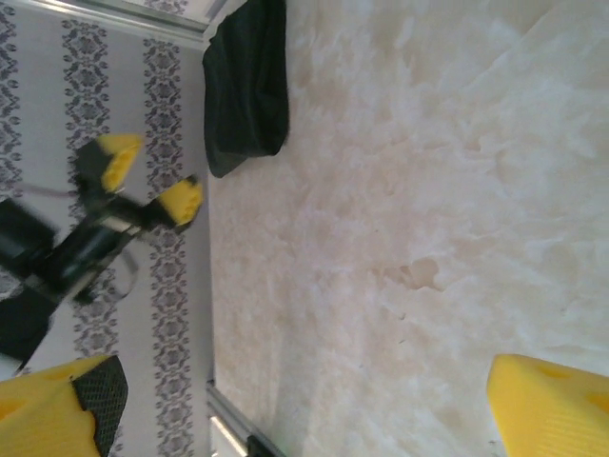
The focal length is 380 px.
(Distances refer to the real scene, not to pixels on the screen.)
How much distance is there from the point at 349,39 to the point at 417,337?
0.960 ft

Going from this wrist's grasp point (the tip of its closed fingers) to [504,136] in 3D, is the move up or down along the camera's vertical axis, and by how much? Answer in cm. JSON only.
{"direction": "up", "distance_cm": 9.9}

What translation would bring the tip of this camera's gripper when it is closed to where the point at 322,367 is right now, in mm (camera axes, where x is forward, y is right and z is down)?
(345, 20, 123)

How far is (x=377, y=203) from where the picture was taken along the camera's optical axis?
13.83 inches

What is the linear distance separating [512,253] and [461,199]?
0.175 feet

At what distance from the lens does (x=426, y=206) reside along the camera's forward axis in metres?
0.303

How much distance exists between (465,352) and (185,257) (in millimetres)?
608

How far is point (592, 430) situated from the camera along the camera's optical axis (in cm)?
6.1

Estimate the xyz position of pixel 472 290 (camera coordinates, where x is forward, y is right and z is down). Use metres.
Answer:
(0.272, 0.122, 0.043)

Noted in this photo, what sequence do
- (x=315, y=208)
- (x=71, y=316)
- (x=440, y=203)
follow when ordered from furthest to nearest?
(x=71, y=316) → (x=315, y=208) → (x=440, y=203)

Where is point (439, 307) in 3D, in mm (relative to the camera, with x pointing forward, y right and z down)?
(297, 107, 59)

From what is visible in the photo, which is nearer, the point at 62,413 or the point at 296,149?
the point at 62,413

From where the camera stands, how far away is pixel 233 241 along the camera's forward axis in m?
0.642

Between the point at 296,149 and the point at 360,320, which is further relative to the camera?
the point at 296,149

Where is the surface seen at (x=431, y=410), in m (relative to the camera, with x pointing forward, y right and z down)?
(0.307, 0.105, 0.147)

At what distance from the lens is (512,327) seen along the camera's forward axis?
0.249 meters

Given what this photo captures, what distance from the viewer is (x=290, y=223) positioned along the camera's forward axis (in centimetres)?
48.2

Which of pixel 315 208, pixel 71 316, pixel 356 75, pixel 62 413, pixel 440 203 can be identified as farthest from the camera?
pixel 71 316

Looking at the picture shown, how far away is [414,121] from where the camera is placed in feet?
1.018

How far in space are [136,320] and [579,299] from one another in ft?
2.317

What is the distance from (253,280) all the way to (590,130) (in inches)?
18.23

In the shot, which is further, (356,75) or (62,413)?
(356,75)

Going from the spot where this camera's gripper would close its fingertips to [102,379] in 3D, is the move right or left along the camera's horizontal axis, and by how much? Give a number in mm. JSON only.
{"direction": "left", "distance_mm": 47}

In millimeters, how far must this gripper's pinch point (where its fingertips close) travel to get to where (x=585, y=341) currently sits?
203

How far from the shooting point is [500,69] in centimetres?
24.9

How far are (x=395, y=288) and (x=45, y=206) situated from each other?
2.013 ft

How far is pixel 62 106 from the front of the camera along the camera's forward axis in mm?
650
